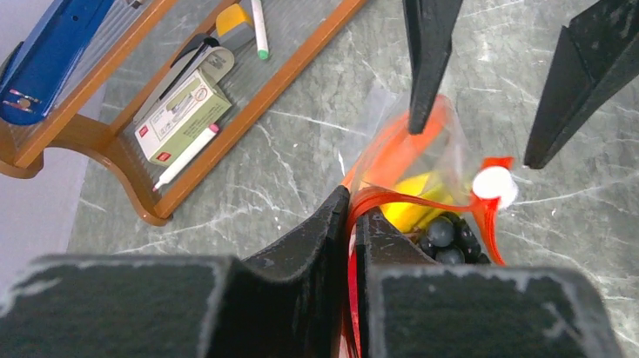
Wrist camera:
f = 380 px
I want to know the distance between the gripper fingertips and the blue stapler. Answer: The fingertips are 37.2 cm from the blue stapler.
